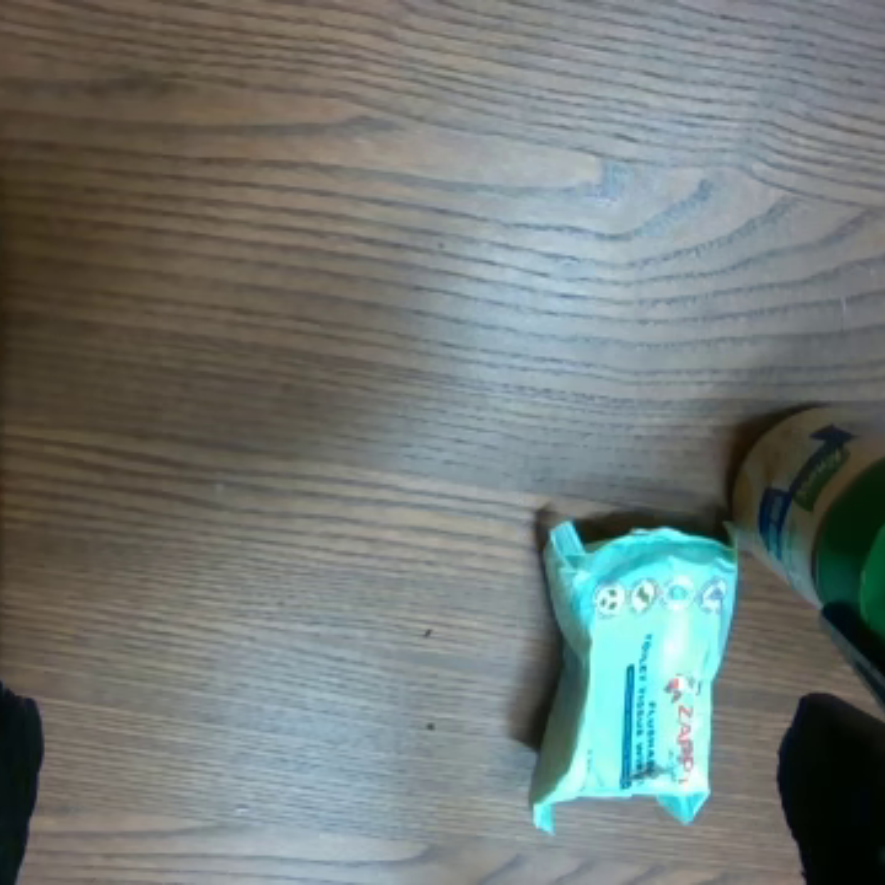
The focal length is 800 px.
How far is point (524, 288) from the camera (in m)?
0.281
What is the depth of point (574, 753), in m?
0.289
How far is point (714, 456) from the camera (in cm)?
30.0
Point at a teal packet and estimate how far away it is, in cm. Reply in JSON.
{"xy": [640, 586], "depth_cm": 28.5}
